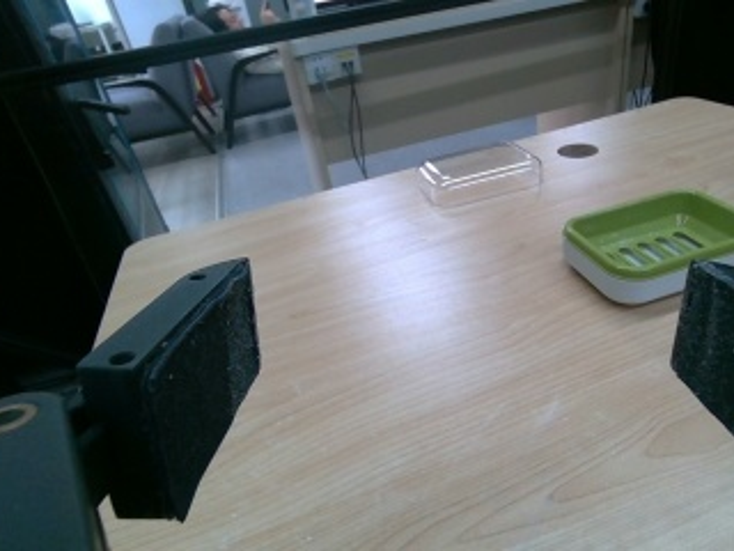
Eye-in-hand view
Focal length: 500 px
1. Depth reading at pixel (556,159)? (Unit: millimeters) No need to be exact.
~582 millimeters
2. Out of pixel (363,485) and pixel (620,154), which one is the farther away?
pixel (620,154)
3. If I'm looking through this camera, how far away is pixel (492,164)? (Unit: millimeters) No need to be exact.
~580 millimeters
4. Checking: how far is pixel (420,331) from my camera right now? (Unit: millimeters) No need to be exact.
~373 millimeters
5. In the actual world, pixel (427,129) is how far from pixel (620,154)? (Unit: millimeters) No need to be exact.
~1046 millimeters
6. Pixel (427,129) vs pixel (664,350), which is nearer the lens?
pixel (664,350)
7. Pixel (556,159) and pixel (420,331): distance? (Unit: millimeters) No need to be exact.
~335 millimeters
